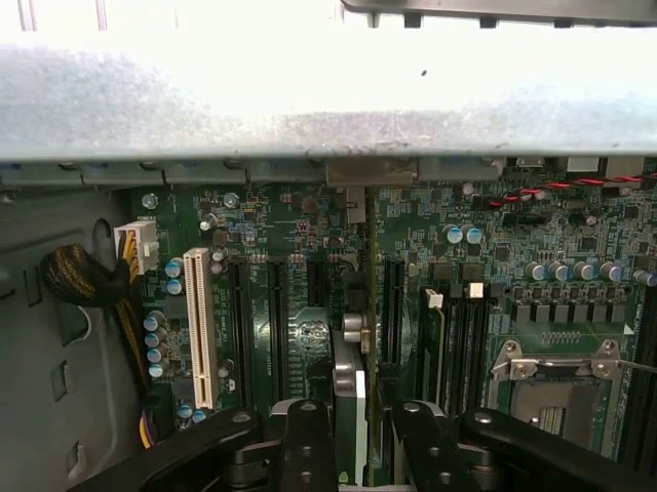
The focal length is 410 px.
Of the two, point column 36, row 284 and the processor socket at column 559, row 379, the one nearest the camera is point column 36, row 284.
The z-distance from the camera to point column 16, row 393 is 0.141m.
The depth offset of point column 536, row 26 relative to point column 635, row 94 is 0.153m.
Judging by eye, point column 514, row 135 is 0.057m from the camera.
In this photo, of point column 177, row 395 and point column 319, row 457, the one closer to the camera is point column 319, row 457.
